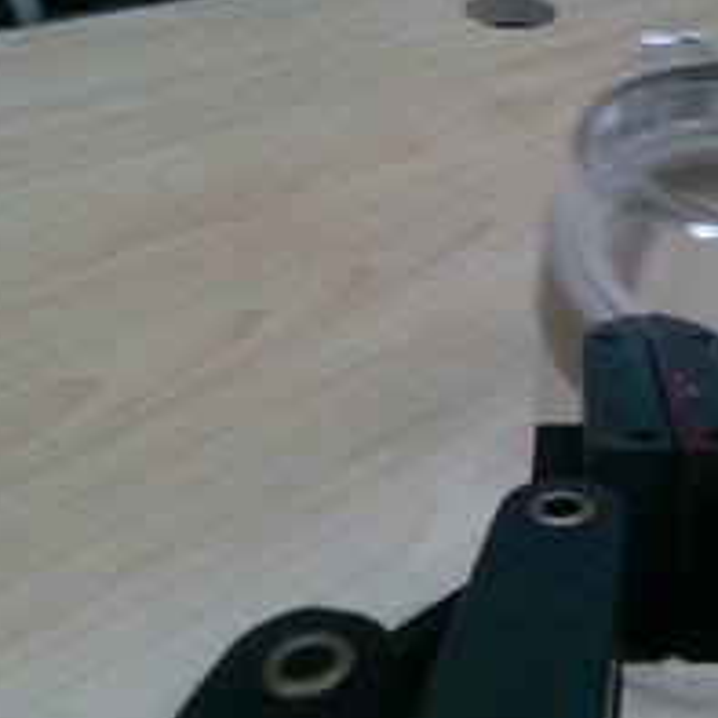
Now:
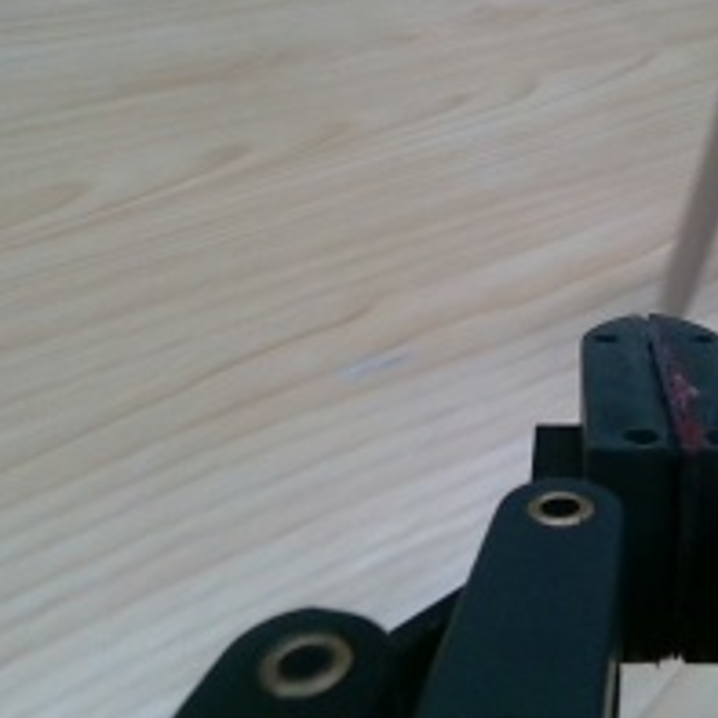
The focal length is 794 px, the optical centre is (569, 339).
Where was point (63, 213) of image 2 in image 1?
[72, 422]
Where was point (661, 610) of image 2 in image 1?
on the gripper
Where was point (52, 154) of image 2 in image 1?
[51, 340]
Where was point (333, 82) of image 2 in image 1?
[346, 212]
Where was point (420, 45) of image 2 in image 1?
[433, 155]
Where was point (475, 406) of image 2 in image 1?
hidden
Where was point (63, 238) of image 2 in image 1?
[76, 459]
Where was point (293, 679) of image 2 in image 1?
on the gripper
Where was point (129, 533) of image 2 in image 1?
out of view
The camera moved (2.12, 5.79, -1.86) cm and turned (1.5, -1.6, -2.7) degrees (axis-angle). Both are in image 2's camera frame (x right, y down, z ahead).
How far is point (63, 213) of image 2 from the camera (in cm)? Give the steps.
Match in image 1: (72, 422)
Lens distortion: small
Corrected for the turn = (72, 422) rotated by (-1.5, 1.6, 2.7) degrees = (97, 419)
Shift in y = 419 − 213 = 206 px
Pixels from centre = 419 − 339 = 80 px
Depth = (focal length × move down − pixels from centre × move ahead) / shift = (794 × 5.79 − 80 × (-1.86)) / 206 = (4597.26 − (-148.8)) / 206 = 4746.06 / 206 = 23.0 cm
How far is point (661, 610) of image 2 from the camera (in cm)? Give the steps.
Match in image 1: it moves with the camera, so can't triangulate
Estimated depth ≈ 8.3 cm
